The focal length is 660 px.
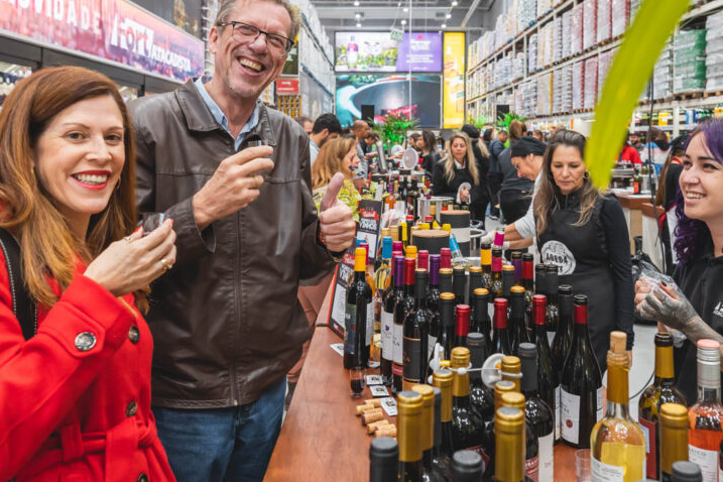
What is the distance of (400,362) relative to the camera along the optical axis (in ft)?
6.54

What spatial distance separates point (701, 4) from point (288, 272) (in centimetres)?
504

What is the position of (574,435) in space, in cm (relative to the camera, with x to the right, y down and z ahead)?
(51, 46, 151)

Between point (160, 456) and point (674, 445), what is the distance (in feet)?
3.77

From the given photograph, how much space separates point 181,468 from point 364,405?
1.92 feet

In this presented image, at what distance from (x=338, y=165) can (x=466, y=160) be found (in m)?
3.23

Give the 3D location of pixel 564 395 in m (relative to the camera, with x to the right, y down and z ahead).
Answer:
(0.50, 0.38, 1.58)

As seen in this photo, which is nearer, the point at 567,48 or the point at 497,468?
the point at 497,468

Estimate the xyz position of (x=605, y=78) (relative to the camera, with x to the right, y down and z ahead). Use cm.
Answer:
(11, -7, 28)

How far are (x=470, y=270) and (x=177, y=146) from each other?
928 mm

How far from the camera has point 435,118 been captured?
22.1m

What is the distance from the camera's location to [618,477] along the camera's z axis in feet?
3.26

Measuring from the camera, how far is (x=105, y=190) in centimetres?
160

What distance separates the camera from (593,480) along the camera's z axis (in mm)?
1044

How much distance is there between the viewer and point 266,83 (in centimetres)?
219

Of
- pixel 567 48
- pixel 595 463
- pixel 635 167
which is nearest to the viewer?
pixel 595 463

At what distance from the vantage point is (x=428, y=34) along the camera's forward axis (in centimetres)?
2070

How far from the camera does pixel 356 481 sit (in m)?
1.44

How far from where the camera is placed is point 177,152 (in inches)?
79.3

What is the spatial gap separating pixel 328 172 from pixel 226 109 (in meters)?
3.09

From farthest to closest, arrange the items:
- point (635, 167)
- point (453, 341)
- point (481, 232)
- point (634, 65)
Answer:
point (635, 167), point (481, 232), point (453, 341), point (634, 65)

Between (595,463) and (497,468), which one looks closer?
(497,468)

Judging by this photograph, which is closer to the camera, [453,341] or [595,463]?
[595,463]
